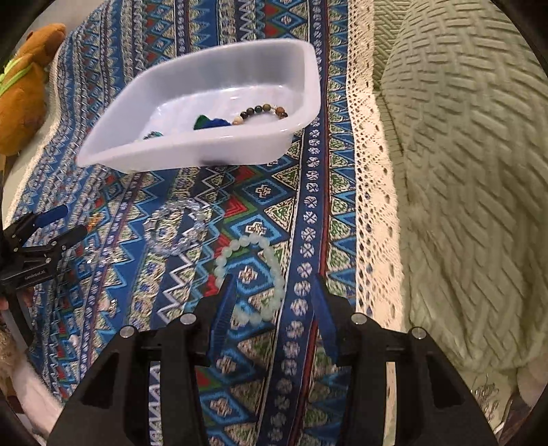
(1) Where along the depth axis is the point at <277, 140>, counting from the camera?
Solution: approximately 16 centimetres
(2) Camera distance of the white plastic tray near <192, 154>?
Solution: approximately 17 centimetres
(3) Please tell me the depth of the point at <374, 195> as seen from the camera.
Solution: approximately 17 centimetres
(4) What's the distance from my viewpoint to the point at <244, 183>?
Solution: approximately 19 centimetres
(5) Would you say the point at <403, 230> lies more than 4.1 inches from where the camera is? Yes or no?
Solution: yes
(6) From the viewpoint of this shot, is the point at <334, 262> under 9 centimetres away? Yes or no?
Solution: no
